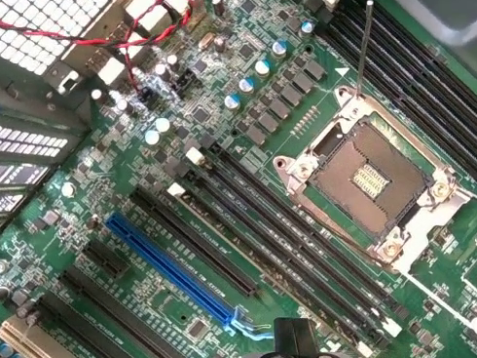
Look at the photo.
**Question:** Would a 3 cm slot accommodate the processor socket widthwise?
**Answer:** no

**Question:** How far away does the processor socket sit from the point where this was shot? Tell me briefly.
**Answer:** Its depth is about 23.3 cm.

